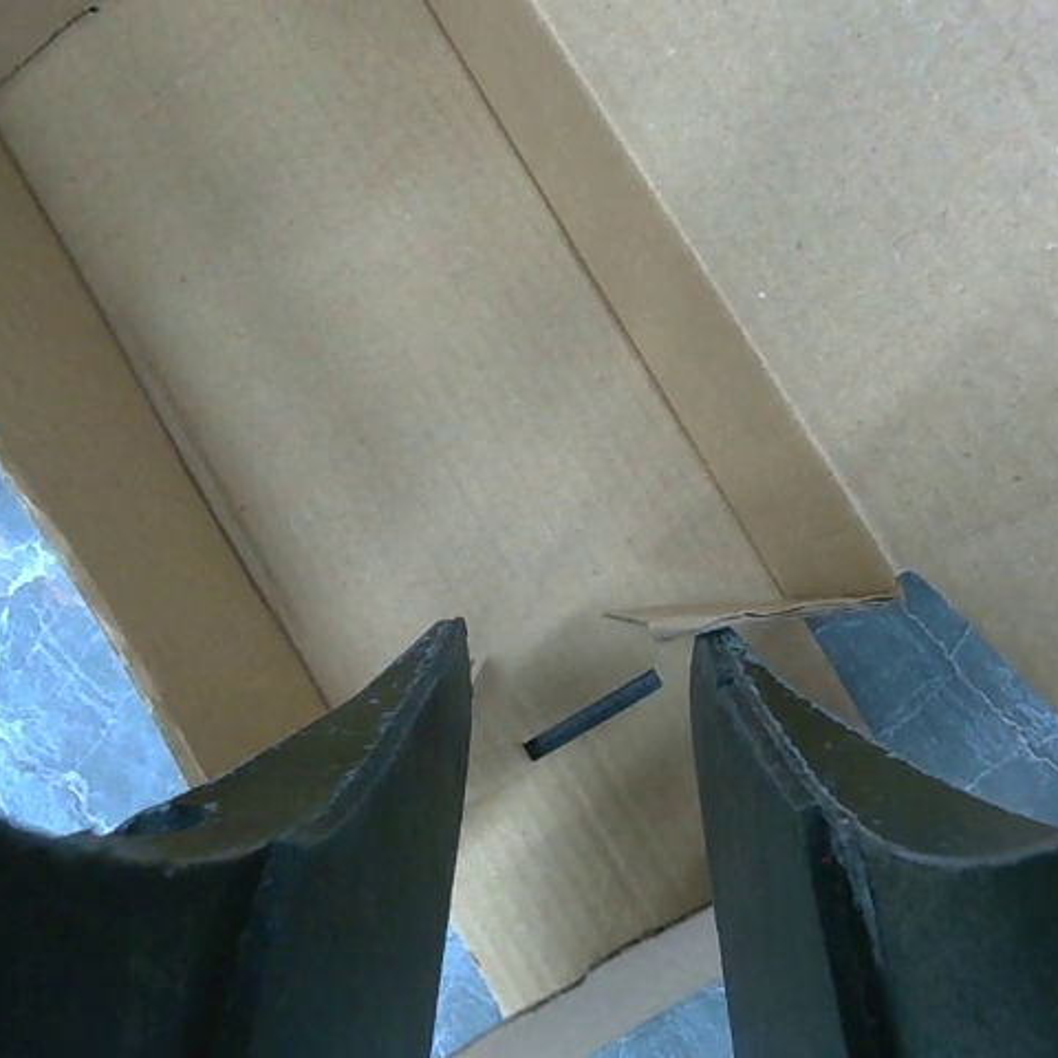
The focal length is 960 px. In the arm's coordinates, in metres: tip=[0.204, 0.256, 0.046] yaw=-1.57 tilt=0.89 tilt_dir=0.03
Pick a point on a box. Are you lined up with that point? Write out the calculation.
Box: at (486, 353)
Going straight down, the gripper lands at: (587, 618)
Error right in the image ≈ -0.020 m
Error up in the image ≈ 0.052 m
Image right, in the arm's axes = (cos(yaw), sin(yaw)) = (cos(-1.57), sin(-1.57)) = (0.001, -1.000)
Image up, in the arm's axes = (-sin(yaw), cos(yaw)) = (1.000, 0.001)
Move = error right × image right + error up × image up = -0.020 × (0.001, -1.000) + 0.052 × (1.000, 0.001) = (0.052, 0.020) m
New position = tip + move = (0.204, 0.256) + (0.052, 0.020) = (0.256, 0.276) m
Distance to move = √(0.052² + 0.020²) = 0.056 m
Lined up (within 0.02 m)? 0.056 ≥ 0.02, so no
